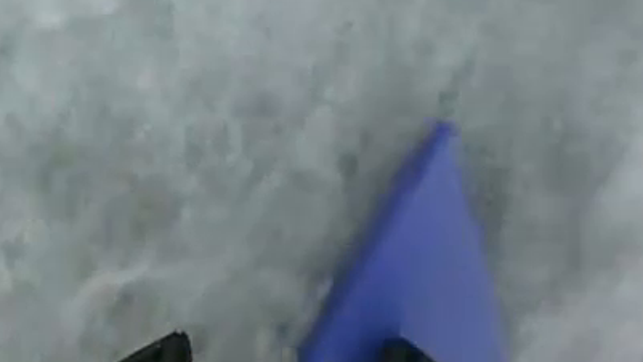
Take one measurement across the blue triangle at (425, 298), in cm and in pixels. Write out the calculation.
True size ≈ 3.5 cm
Opposite edges: (317, 320), (493, 285)
Apparent size = √((493 − 317)² + (320 − 285)²) = 179 px
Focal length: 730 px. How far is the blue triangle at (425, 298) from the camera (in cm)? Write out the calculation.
Depth = focal length × true size ÷ apparent size = 730 × 3.5 ÷ 179 = 14.3 cm
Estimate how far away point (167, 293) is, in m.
0.14
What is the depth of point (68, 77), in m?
0.13
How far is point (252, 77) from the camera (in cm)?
13.3
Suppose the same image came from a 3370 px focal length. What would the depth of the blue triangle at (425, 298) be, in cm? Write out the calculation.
Depth = focal length × true size ÷ apparent size = 3370 × 3.5 ÷ 179 = 65.9 cm
